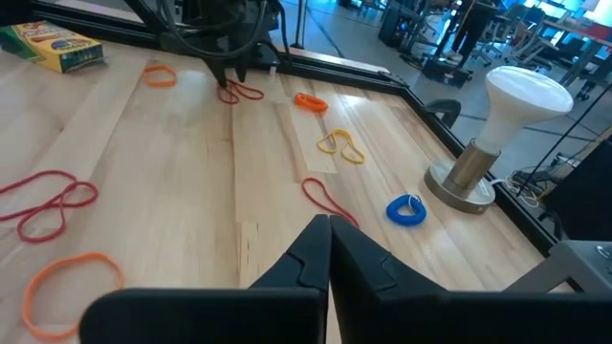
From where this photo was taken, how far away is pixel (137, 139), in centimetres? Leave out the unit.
35.6
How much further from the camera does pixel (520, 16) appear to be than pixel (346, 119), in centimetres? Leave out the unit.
337.1
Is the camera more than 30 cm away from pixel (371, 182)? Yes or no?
Yes.
